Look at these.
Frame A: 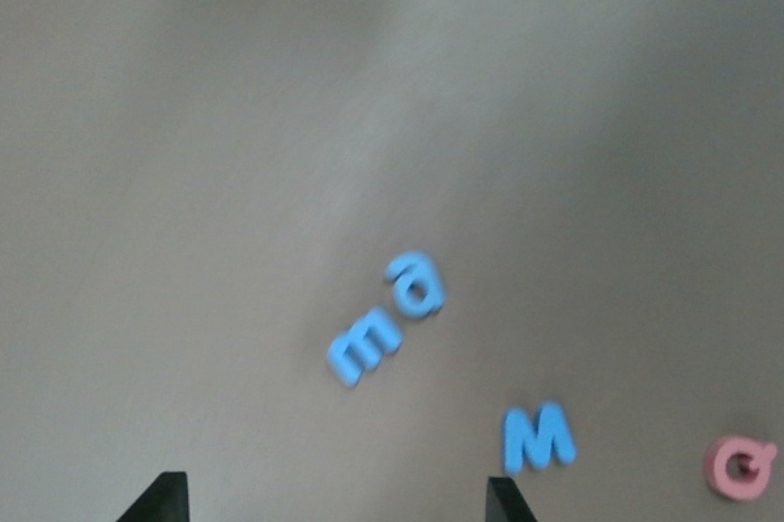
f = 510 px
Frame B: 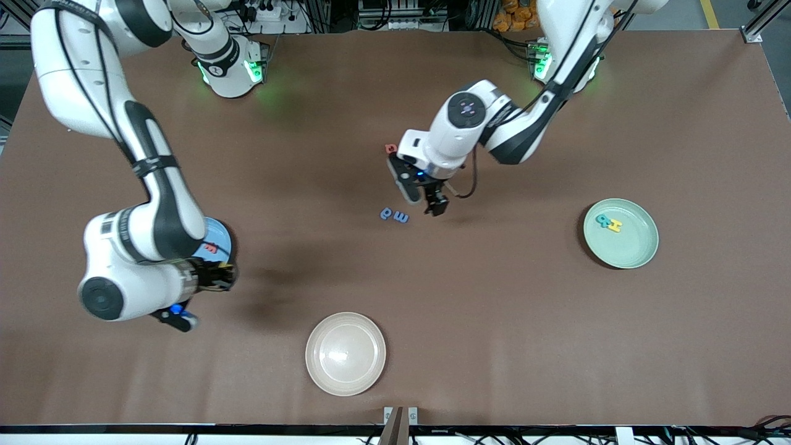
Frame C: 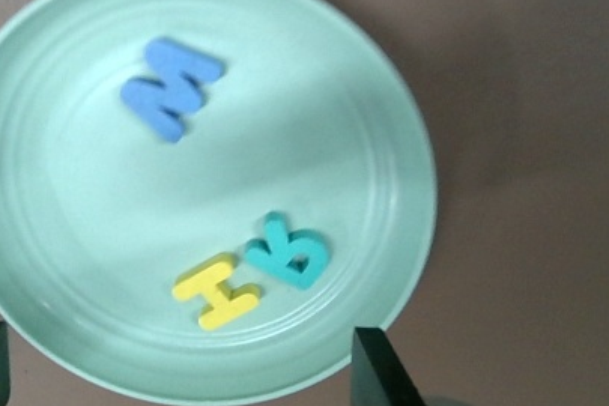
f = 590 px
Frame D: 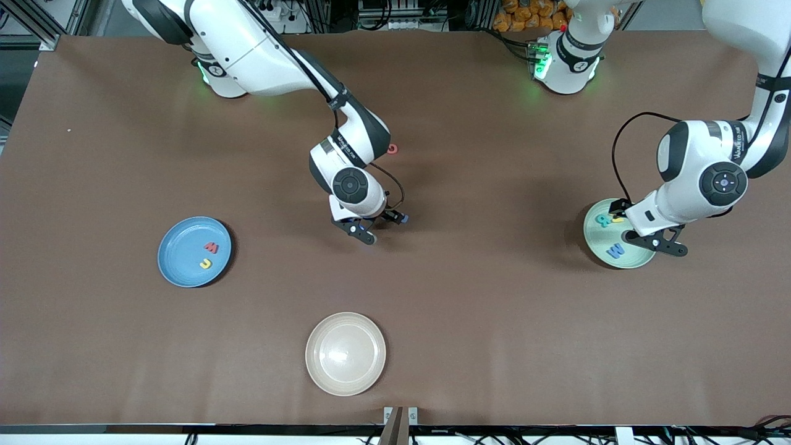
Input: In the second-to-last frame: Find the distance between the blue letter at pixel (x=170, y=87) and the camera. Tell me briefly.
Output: It's 9.4 inches away.
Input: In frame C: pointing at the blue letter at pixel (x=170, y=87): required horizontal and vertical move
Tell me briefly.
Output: You'd go 0.4 inches to the left and 2.9 inches up.
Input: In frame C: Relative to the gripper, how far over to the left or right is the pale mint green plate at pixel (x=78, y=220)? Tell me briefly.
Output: Roughly 2.1 inches to the left for the pale mint green plate at pixel (x=78, y=220).
